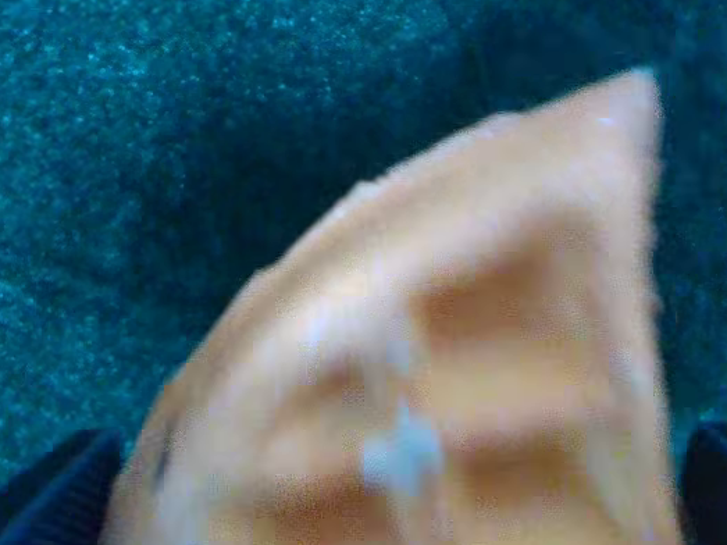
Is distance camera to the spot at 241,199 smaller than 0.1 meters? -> nope
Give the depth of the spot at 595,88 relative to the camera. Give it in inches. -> I'd estimate 6 inches.
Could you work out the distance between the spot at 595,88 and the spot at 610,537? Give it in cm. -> approx 10 centimeters
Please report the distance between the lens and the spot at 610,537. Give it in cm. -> It's roughly 9 centimeters from the lens.
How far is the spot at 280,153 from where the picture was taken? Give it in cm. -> Looks like 16 centimeters.
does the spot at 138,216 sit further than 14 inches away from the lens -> nope
